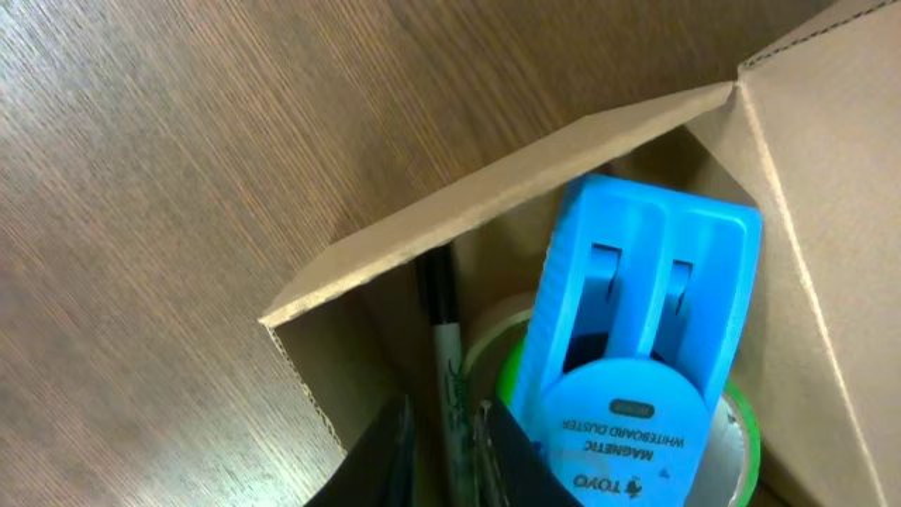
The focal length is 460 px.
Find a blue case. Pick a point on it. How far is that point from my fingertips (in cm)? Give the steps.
Where the fingertips would meet: pixel (447, 416), depth ≈ 9.5 cm
Blue case: pixel (642, 300), depth ≈ 12.3 cm
Ahead = object depth - fingertip depth = 12.3 - 9.5 = 2.8 cm
Right of the fingertips ≈ 5.2 cm
Down from the fingertips ≈ -2.1 cm
Distance = √(ahead² + right² + down²) = √(2.8² + 5.2² + (-2.1)²) = 6.3 cm
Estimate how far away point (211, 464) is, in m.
0.230
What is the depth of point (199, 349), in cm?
21.8
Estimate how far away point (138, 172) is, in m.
0.201
